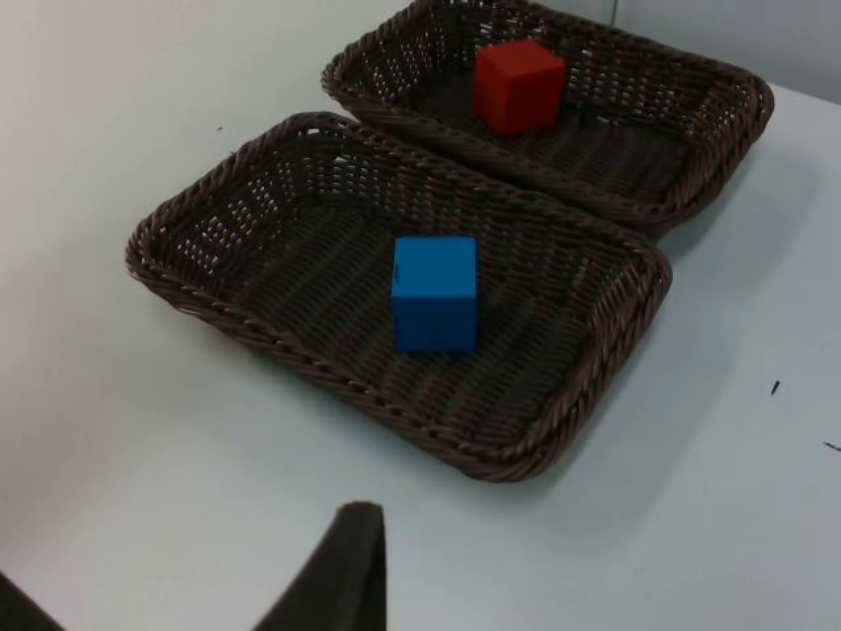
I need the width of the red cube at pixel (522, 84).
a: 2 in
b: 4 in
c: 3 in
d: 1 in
c
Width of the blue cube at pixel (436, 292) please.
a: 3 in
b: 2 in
b
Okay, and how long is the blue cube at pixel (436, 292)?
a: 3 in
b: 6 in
a
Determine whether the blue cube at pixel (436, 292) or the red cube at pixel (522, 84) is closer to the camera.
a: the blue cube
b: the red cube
a
